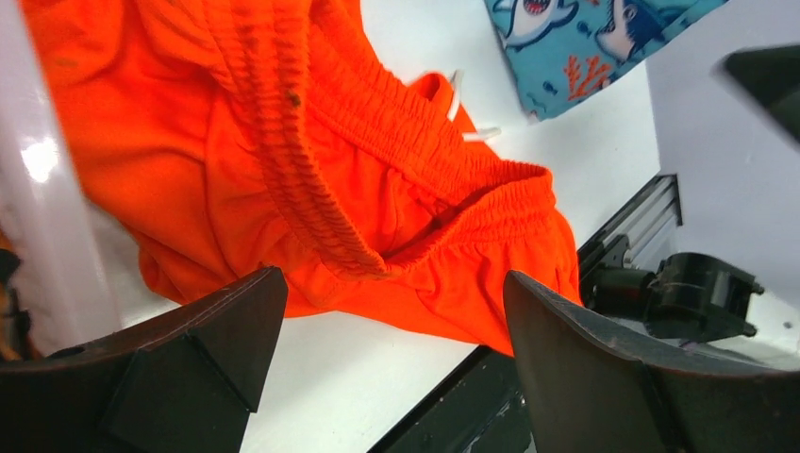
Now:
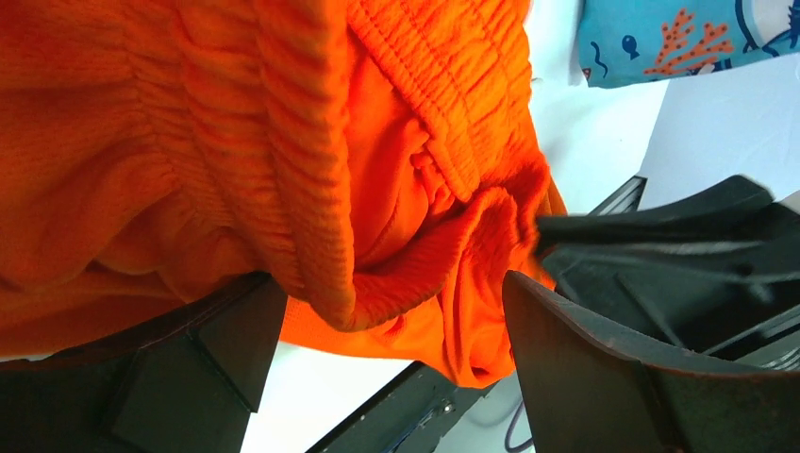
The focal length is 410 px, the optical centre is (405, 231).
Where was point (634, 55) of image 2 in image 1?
[554, 92]
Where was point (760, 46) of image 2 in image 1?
[625, 60]
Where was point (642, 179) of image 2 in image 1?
[672, 176]
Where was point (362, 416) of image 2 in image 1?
[441, 398]
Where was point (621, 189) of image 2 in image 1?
[645, 189]
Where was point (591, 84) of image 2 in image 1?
[540, 119]
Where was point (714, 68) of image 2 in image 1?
[610, 81]
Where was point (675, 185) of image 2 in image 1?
[703, 171]
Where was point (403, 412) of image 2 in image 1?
[479, 400]
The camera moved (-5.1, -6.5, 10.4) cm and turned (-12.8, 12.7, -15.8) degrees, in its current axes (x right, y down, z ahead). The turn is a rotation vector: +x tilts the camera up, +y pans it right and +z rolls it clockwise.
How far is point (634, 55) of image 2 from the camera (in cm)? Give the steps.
Match in image 1: (554, 92)
Lens distortion: small
Without the rotation = (554, 92) rotated by (12.8, -12.7, 15.8) degrees = (512, 31)
Parallax in x = 512 - 634 = -122 px
Pixels from centre = 512 - 405 = 107 px
Depth = (focal length * move right - pixels from centre * move ahead) / parallax = (410 * (-5.1) - 107 * 10.4) / (-122) = (-2091 - 1112.8) / (-122) = -3203.8 / (-122) = 26.3 cm
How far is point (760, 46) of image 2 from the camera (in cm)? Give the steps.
Match in image 1: (625, 60)
Lens distortion: small
Without the rotation = (625, 60) rotated by (12.8, -12.7, 15.8) degrees = (585, 24)
Parallax in x = 585 - 760 = -175 px
Pixels from centre = 585 - 405 = 180 px
Depth = (focal length * move right - pixels from centre * move ahead) / parallax = (410 * (-5.1) - 180 * 10.4) / (-175) = (-2091 - 1872) / (-175) = -3963 / (-175) = 22.6 cm
